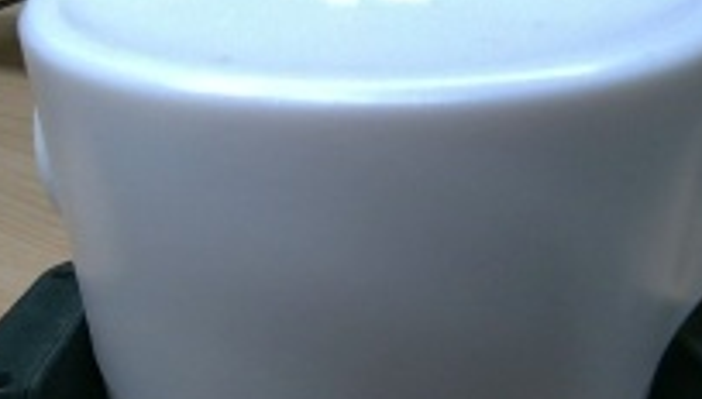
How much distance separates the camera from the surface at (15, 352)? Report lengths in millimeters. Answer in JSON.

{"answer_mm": 71}

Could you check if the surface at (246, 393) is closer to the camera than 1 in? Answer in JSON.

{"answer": false}

